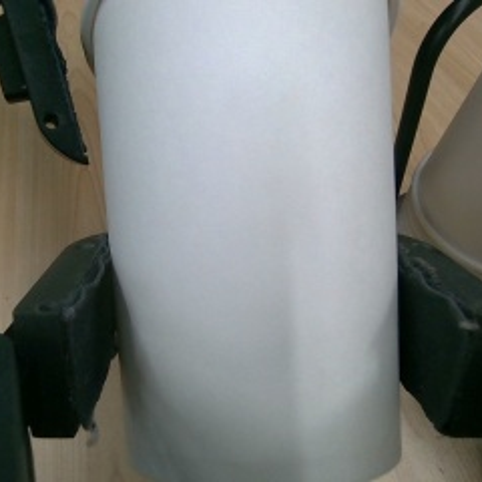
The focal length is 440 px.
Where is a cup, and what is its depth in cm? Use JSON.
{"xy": [248, 242], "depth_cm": 7.1}
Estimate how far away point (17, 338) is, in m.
0.068
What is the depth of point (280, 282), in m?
0.071
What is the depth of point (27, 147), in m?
0.308
